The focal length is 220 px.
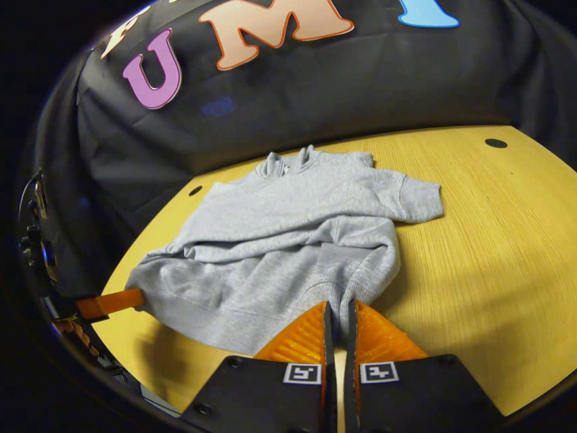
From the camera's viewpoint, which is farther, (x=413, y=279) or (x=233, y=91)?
(x=233, y=91)

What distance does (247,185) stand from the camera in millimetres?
460

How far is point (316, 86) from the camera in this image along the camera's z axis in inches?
17.50

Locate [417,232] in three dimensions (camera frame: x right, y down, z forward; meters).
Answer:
(0.149, 0.022, 0.222)

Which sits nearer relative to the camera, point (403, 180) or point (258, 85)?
point (403, 180)

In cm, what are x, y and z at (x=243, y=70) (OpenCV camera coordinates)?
(-15.0, -43.3, 45.0)

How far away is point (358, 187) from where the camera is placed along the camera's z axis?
0.904 feet

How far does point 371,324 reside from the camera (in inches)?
4.03

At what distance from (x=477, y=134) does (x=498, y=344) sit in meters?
0.518

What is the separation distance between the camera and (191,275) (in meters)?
0.292

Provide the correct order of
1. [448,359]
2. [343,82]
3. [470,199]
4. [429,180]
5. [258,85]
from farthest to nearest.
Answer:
[258,85]
[343,82]
[429,180]
[470,199]
[448,359]

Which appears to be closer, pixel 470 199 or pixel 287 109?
pixel 470 199

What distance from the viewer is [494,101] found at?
299 mm

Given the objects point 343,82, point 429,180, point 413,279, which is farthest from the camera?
point 343,82

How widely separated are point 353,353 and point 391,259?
11.2cm

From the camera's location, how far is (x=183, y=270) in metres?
0.299

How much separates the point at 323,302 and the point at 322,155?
358mm

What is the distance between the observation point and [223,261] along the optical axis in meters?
0.294

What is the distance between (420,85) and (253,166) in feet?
1.658

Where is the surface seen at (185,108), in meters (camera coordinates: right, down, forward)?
(-0.334, -0.354, 0.530)

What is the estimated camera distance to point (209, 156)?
64.8cm

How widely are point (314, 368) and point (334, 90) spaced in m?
0.566

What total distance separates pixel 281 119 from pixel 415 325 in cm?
56.9
